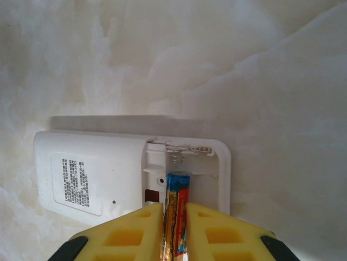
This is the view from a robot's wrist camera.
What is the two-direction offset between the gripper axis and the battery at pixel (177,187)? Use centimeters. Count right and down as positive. +0.1, -1.2
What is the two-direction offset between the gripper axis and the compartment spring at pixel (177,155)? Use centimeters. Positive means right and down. +0.1, -1.6
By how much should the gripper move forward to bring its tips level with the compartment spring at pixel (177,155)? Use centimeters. 2.2
